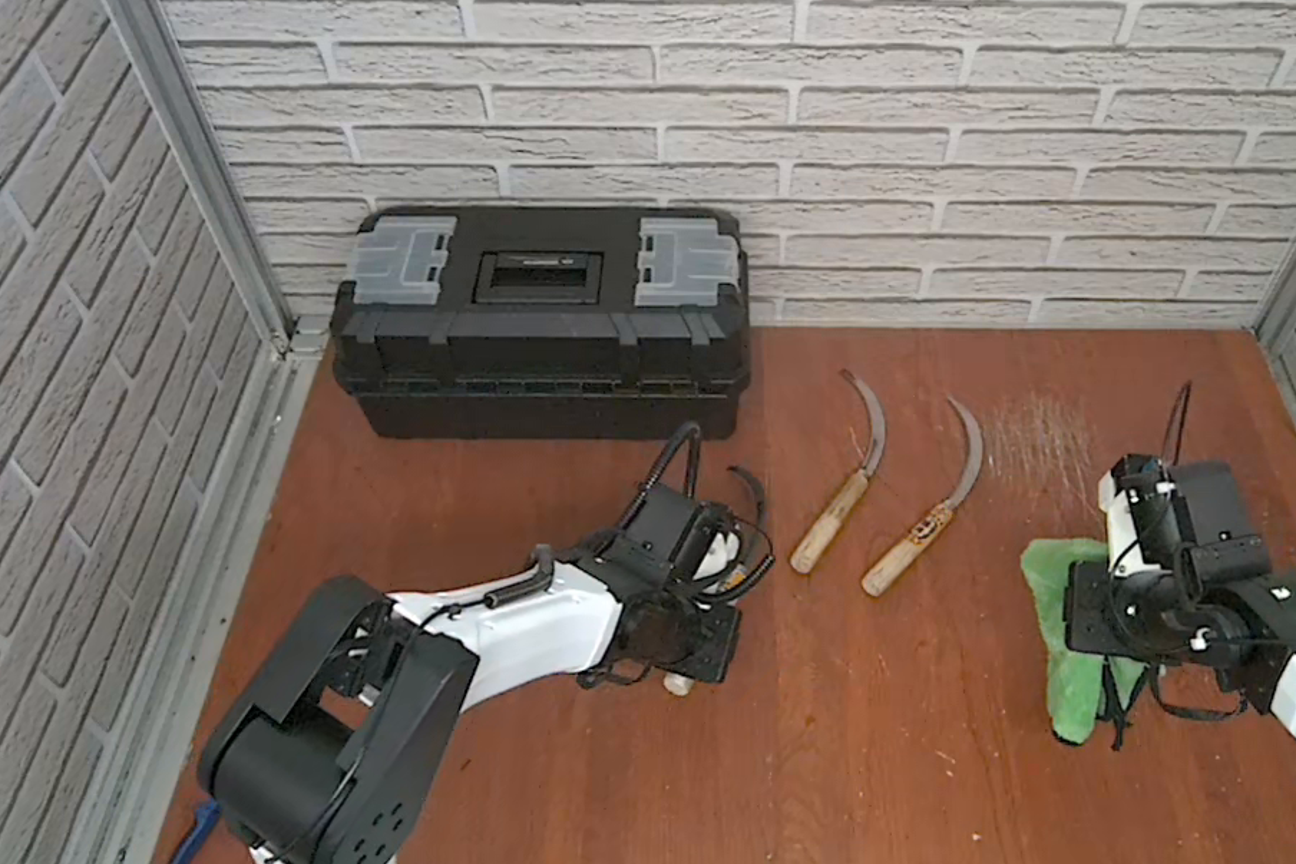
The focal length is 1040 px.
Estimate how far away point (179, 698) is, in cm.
95.9
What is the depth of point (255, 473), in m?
1.12
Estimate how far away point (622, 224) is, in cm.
108.0
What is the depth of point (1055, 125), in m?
1.07
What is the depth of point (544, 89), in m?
1.03
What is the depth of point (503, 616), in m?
0.58
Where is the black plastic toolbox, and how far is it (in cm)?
(544, 321), 99.8 cm
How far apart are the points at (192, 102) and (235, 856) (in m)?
0.70
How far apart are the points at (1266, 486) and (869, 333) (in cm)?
46.2
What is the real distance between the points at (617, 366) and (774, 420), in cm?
21.2
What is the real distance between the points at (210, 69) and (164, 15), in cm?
6.3
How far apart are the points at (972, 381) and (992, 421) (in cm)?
7.0
